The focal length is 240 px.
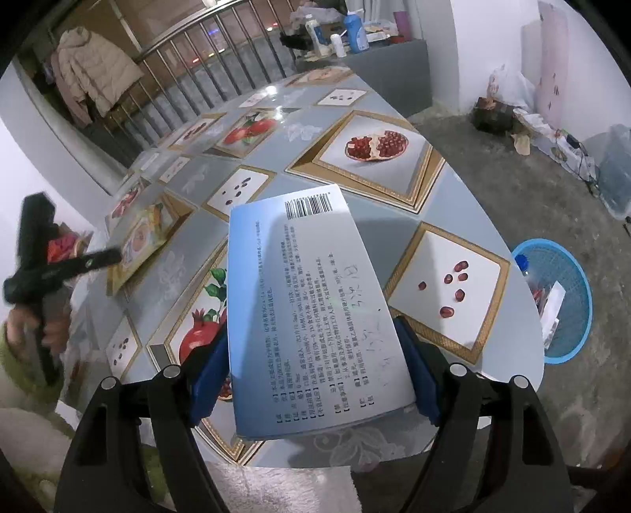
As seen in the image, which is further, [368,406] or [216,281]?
[216,281]

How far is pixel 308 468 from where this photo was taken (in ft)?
0.320

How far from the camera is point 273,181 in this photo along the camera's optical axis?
0.725 ft

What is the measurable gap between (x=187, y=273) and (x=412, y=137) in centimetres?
24.8

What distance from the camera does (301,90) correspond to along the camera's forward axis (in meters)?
0.345

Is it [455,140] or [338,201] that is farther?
[455,140]

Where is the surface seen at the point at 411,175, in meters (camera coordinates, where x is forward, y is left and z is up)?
(0.174, -0.079, 0.068)

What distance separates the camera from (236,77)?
1677 mm

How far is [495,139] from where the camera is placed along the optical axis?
774 mm

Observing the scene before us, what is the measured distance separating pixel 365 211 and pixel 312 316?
9.8 cm

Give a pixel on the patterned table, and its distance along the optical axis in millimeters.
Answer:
[394,220], 156 millimeters

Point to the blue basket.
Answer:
[568,315]

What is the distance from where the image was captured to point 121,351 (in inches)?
6.94

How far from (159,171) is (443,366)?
19.46 inches

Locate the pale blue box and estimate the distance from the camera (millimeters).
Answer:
(311,308), 102 millimeters

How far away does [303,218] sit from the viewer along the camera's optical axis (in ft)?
0.443

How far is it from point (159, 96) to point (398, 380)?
2.603m

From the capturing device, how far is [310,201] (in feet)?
0.471

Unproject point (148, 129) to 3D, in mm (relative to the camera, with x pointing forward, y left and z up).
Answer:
(1744, 1649, 1313)

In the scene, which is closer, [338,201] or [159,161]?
[338,201]
